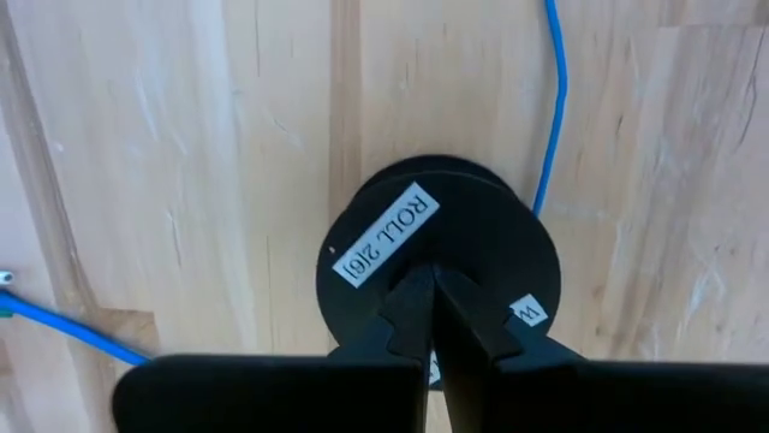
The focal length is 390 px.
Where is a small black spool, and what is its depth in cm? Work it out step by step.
Pixel: (484, 236)
Endpoints: (319, 253), (551, 240)
Apparent span = √((551 - 319)² + (253 - 240)²) = 232 px
True span ≈ 6.4 cm
Distance = focal length · true span / apparent span = 390 · 6.4 / 232 = 10.8 cm
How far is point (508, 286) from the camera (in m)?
0.107
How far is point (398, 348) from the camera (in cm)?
6.1
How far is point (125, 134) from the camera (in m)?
0.137
